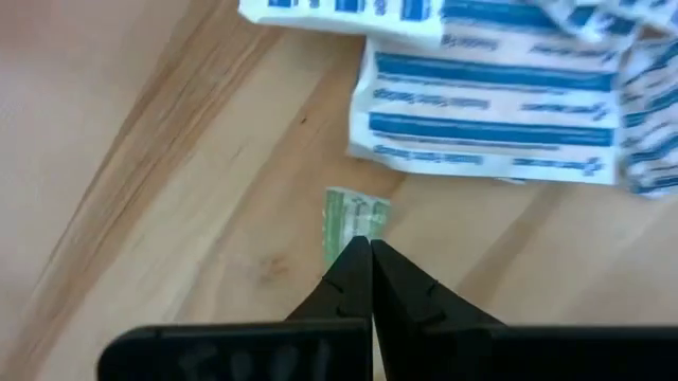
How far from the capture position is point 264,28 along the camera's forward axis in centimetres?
10.4

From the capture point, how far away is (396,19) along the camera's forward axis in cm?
9.2

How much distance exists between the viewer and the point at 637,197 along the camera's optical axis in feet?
0.414

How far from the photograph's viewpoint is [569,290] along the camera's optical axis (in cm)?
13.9

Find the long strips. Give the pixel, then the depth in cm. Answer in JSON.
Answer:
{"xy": [487, 116], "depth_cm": 10.9}

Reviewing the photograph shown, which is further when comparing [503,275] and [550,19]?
[503,275]

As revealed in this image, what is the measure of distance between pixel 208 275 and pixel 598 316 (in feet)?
0.527

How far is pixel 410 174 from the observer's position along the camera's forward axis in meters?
0.120

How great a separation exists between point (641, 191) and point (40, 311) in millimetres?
229

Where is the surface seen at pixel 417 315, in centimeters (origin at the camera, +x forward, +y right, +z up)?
(6.3, 1.4, -2.2)

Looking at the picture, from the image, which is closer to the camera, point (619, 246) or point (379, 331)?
point (379, 331)

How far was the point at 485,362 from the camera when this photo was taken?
1.56 inches

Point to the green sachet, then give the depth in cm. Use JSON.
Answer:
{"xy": [353, 216], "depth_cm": 12.3}

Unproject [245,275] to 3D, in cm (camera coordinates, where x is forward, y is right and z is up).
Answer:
(12.9, -3.6, -3.1)

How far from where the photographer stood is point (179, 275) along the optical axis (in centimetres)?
12.7

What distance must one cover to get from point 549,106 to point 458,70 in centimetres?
3.2

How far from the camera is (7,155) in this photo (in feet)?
0.364

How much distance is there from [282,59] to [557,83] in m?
0.087
